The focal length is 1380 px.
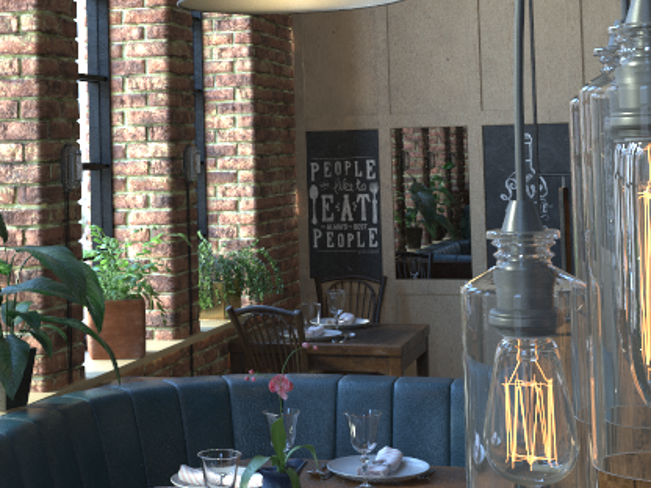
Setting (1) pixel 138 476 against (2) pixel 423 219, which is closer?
(1) pixel 138 476

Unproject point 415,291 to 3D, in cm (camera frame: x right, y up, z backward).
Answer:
(44, -23, -716)

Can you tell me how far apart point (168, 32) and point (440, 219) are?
229cm

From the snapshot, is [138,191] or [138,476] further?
[138,191]

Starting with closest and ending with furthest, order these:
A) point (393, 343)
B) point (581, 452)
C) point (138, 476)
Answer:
1. point (581, 452)
2. point (138, 476)
3. point (393, 343)

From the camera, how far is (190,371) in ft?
18.1

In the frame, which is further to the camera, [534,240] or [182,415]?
[182,415]

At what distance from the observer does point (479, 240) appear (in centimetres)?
707

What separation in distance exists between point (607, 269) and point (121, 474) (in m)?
3.41

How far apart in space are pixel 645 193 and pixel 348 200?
253 inches

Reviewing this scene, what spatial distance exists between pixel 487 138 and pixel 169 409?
3.24m

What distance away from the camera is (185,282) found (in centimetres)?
545

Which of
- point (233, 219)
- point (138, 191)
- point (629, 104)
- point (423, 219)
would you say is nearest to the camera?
point (629, 104)

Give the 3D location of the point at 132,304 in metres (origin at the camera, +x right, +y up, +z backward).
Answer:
(-0.67, -0.21, -4.84)

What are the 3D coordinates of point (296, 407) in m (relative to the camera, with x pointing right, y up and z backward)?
(-0.09, -0.50, -4.35)

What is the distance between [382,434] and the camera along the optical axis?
428 cm

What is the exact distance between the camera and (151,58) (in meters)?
5.30

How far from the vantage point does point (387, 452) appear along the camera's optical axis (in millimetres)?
3884

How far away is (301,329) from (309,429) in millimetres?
1247

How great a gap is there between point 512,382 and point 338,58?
640cm

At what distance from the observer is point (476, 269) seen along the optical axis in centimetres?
709

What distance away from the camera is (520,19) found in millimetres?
869

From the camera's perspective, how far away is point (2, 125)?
4128mm
